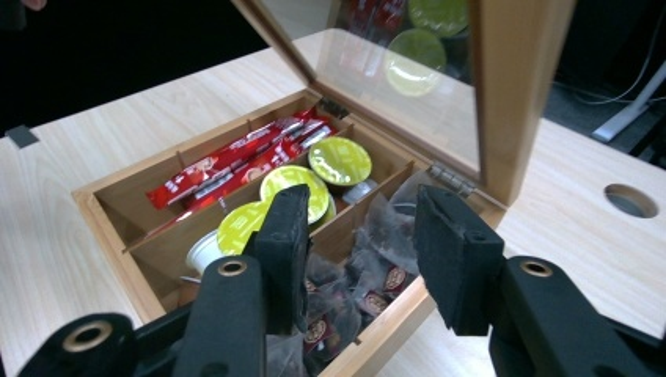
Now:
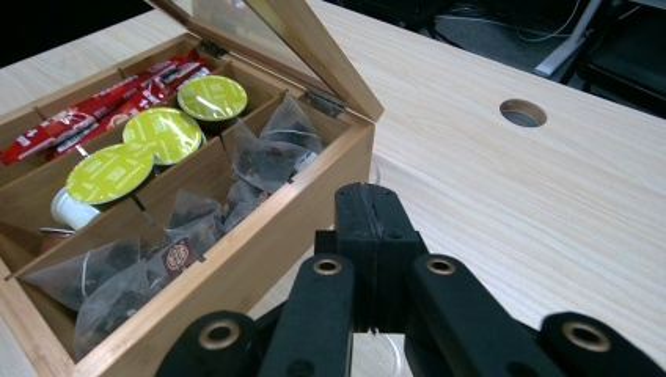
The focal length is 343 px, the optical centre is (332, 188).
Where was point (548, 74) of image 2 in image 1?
[608, 139]
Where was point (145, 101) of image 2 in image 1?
[276, 157]
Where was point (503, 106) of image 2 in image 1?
[606, 189]
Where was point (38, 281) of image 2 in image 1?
hidden
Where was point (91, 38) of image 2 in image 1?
[198, 76]
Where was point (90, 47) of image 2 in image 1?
[197, 85]
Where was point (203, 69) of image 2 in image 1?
[324, 128]
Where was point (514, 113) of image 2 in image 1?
[616, 198]
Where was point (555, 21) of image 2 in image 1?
[614, 85]
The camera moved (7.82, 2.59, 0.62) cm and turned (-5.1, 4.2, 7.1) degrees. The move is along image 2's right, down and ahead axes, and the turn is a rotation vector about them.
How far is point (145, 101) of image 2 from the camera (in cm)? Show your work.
Match in image 1: (276, 157)
Lens distortion: small
Corrected for the turn = (276, 157) rotated by (5.1, -4.2, -7.1) degrees = (244, 134)
Disparity in x = 244 - 145 = 99 px
Pixels from centre = 244 - 332 = -88 px
Depth = (focal length × move right - pixels from centre × move ahead) / disparity = (343 × 7.82 - (-88) × 0.62) / 99 = (2682.26 - (-54.56)) / 99 = 2736.82 / 99 = 27.6 cm
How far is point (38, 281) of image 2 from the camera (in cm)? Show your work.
Match in image 1: hidden, so can't triangulate
Depth ≈ 18.3 cm
